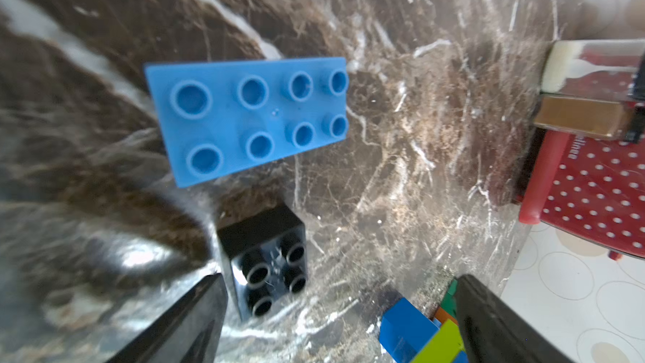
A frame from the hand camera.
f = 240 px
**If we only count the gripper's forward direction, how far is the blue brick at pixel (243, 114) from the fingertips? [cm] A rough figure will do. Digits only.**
1

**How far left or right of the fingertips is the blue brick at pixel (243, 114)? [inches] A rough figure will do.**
1 left

